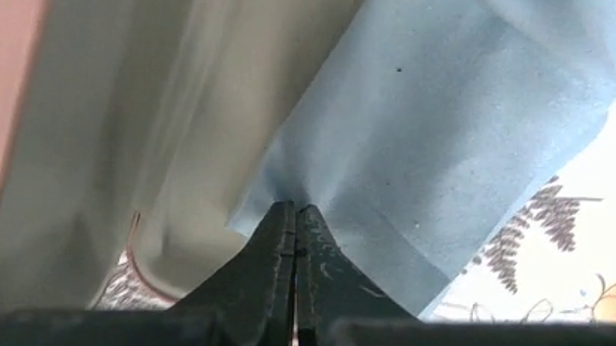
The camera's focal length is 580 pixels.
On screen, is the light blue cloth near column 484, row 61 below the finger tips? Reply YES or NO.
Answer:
NO.
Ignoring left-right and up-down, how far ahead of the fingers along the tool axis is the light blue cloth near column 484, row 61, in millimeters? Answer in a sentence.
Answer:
For the fingertips to be even with the light blue cloth, the arm must advance 19 mm.
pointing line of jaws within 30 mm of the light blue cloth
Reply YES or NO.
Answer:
NO.
